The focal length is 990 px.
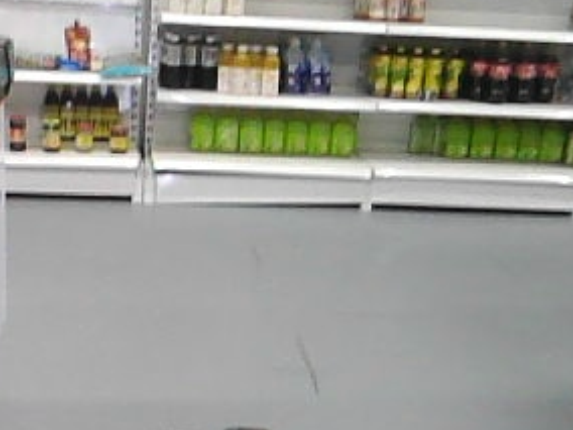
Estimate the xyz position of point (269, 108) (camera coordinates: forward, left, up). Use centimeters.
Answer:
(409.6, 7.2, 43.5)

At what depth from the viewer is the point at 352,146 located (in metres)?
4.197

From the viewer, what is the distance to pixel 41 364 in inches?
94.82

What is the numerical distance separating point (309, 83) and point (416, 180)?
580 mm

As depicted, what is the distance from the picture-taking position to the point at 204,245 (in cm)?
342.8

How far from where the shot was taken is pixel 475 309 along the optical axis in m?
3.047

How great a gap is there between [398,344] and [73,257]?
3.669ft

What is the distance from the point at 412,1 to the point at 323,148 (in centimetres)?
68.4

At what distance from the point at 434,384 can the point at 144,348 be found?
2.434 feet

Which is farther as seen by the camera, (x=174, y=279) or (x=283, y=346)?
(x=174, y=279)

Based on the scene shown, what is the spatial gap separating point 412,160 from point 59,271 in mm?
1751

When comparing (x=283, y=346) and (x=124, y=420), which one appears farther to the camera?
(x=283, y=346)

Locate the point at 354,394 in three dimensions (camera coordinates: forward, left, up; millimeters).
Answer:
(2400, -161, -433)

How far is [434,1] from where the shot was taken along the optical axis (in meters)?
4.253

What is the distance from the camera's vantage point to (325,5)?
4.207 metres

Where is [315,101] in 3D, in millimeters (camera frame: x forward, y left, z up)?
(3983, -113, 445)

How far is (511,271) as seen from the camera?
11.267 feet

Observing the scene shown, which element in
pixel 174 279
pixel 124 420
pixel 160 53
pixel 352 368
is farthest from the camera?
pixel 160 53

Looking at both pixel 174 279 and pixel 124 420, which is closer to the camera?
pixel 124 420

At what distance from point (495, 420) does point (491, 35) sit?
2184mm

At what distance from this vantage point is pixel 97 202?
3.825 m

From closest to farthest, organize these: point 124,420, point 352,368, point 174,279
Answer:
point 124,420 < point 352,368 < point 174,279

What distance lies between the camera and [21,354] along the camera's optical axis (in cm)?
246.6
